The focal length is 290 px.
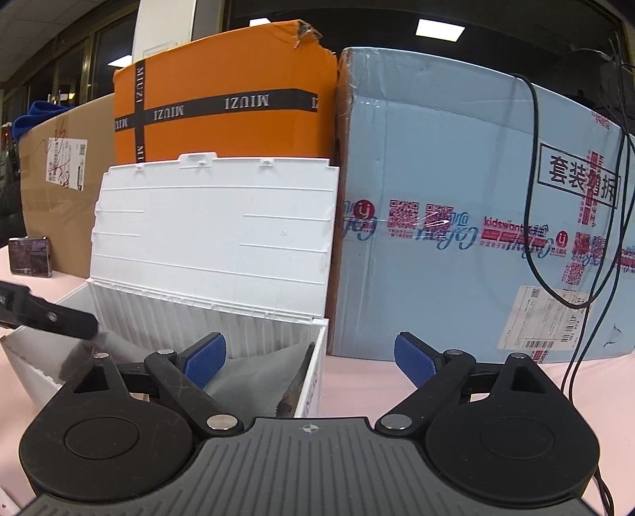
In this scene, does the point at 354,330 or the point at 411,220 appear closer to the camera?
the point at 411,220

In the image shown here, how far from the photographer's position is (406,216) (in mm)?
223

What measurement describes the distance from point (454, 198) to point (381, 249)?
0.242ft

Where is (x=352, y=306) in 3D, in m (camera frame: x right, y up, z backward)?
(0.039, -0.036, -0.259)

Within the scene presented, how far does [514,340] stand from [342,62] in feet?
1.014

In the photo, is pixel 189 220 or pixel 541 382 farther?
pixel 189 220

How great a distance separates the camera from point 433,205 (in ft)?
0.713

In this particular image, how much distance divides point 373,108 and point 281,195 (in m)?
0.100

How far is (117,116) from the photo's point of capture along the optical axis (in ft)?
0.733

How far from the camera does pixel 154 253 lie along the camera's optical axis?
0.202m

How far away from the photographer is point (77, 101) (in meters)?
2.003

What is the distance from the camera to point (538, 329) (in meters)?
0.238

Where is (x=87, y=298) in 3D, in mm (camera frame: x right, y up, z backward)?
(-195, -29, -209)

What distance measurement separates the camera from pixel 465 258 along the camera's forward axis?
22.8 centimetres

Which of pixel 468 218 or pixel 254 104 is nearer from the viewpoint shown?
pixel 254 104

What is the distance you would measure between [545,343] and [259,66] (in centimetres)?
37.9

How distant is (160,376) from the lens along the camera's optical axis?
73 millimetres

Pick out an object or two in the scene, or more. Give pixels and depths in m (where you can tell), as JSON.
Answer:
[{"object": "grey cloth", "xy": [254, 381]}, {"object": "orange MIUZI box", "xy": [226, 103], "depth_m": 0.188}, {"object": "light blue box", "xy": [476, 206], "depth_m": 0.211}]
